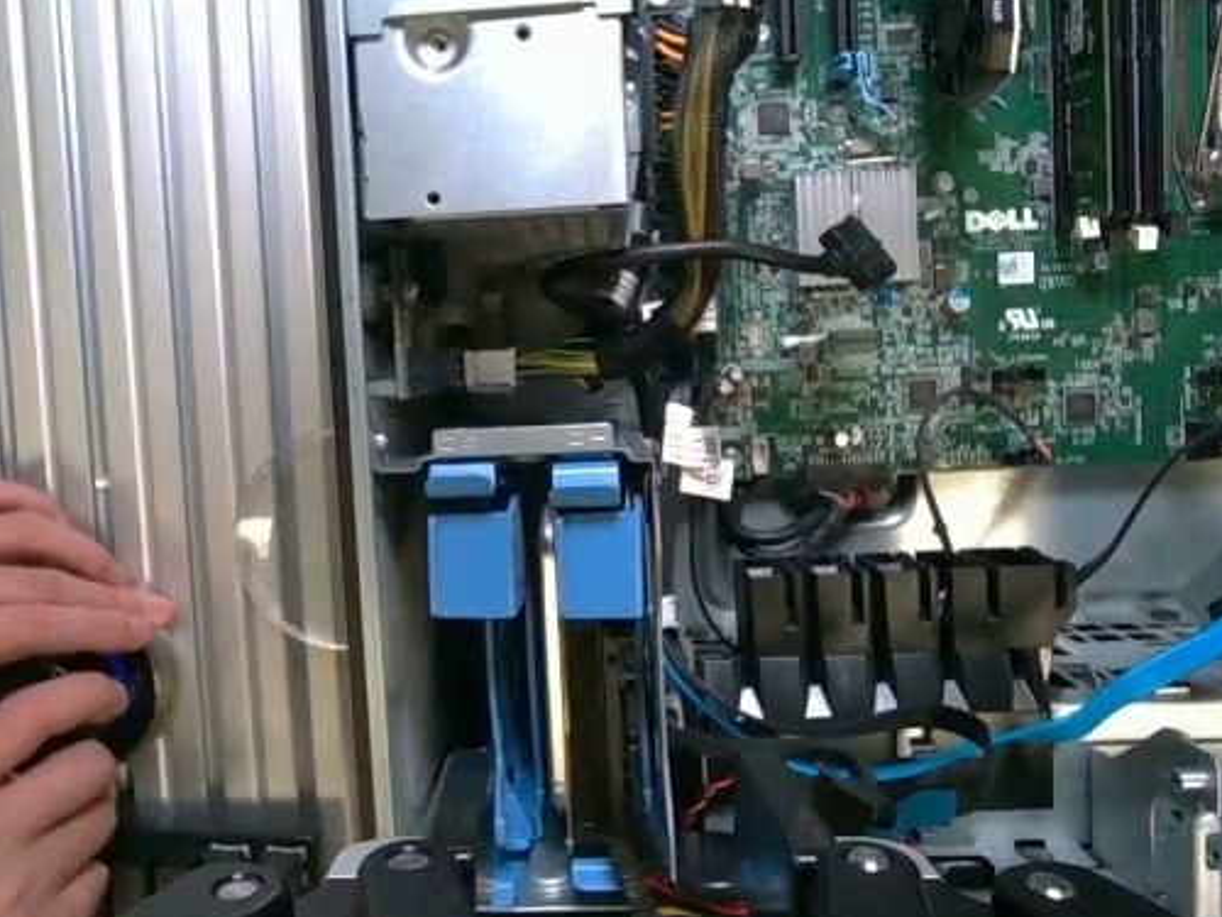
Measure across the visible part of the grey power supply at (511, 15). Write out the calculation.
Physical span ≈ 6.5 cm
Endpoints: (347, 21), (628, 11)
Span in pixels = √((628 - 347)² + (21 - 11)²) = 281 px
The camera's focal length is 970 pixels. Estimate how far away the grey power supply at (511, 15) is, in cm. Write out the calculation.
Distance = focal length · physical span / span in pixels = 970 · 6.5 / 281 = 22.4 cm
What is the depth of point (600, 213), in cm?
23.2
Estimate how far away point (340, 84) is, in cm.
22.2
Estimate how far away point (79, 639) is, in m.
0.37
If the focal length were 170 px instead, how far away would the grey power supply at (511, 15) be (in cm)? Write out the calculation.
Distance = focal length · physical span / span in pixels = 170 · 6.5 / 281 = 3.9 cm
